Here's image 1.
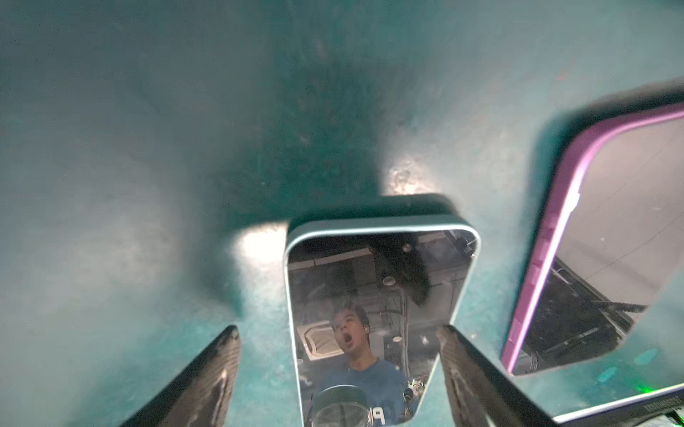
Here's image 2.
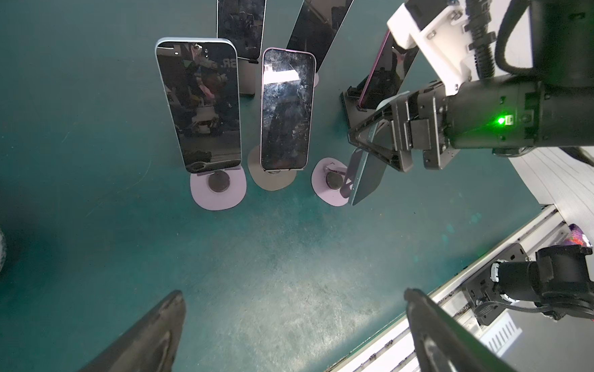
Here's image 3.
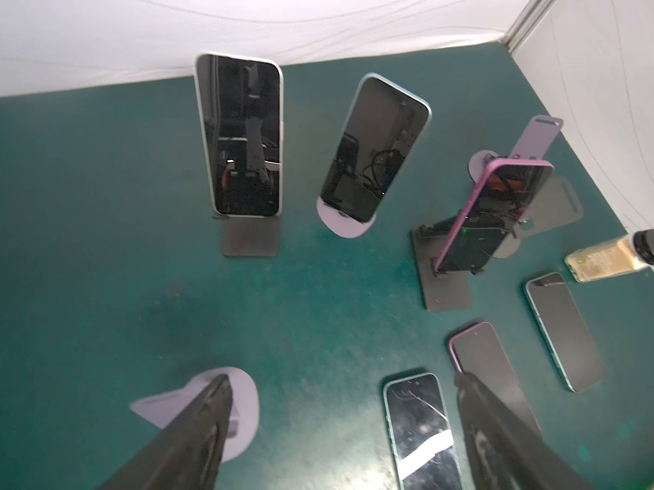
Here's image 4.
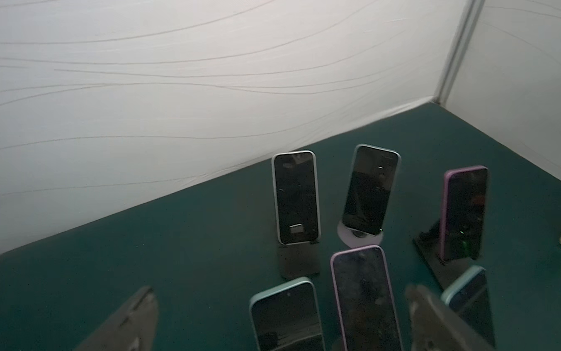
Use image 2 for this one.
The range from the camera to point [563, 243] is fifty-four centimetres.
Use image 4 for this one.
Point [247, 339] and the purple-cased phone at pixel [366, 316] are nineteen centimetres apart.
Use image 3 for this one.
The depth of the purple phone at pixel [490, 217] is twenty-eight centimetres.
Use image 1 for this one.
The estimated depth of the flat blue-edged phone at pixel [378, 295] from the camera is ten centimetres.
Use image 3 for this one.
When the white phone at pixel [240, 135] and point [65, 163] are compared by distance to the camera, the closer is the white phone at pixel [240, 135].
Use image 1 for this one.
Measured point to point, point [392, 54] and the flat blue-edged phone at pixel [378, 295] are eight centimetres apart.
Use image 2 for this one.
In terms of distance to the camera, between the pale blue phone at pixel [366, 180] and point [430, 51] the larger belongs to the pale blue phone at pixel [366, 180].
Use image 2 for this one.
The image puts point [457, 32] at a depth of nineteen centimetres.
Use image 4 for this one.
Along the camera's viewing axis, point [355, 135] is seventy-seven centimetres out.
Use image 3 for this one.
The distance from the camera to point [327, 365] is thirty-three centimetres.
